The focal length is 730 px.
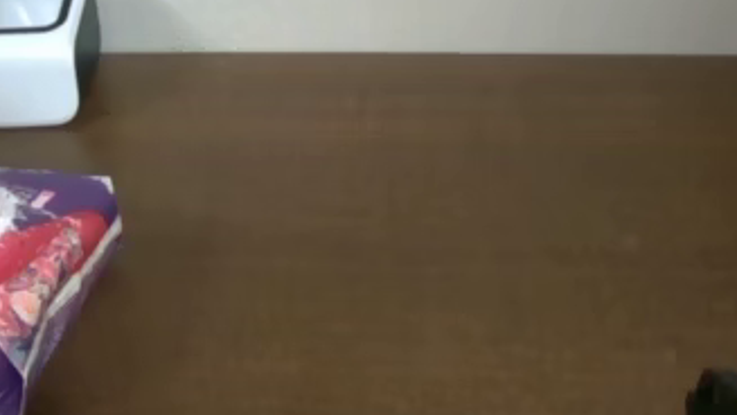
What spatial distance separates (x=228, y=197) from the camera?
0.439 meters

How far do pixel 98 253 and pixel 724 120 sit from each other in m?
0.434

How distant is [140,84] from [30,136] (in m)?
0.102

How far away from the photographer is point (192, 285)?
374 mm

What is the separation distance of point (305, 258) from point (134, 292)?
3.55 inches

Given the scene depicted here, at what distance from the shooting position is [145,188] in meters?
0.446

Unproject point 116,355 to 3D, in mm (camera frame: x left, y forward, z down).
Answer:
(116, 333, 67)

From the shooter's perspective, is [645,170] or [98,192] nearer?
[98,192]

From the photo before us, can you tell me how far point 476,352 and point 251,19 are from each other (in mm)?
377

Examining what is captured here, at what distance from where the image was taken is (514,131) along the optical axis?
1.678 feet

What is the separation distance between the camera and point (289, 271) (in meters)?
0.385

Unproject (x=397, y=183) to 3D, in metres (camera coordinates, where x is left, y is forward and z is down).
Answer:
(-0.017, 0.457, -0.015)

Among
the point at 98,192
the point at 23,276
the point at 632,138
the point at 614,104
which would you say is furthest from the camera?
the point at 614,104

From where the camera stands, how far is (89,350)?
33.5cm

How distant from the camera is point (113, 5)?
23.45 inches

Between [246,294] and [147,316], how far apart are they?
0.162ft

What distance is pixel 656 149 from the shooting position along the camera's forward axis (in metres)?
0.495

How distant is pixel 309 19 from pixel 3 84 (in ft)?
0.821

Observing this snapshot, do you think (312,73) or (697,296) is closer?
(697,296)

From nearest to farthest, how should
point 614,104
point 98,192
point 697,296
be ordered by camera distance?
point 98,192 → point 697,296 → point 614,104

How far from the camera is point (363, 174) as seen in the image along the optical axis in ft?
1.521

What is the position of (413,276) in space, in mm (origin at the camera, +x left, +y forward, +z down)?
(-22, 384, 34)

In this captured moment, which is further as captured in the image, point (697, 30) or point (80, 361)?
point (697, 30)
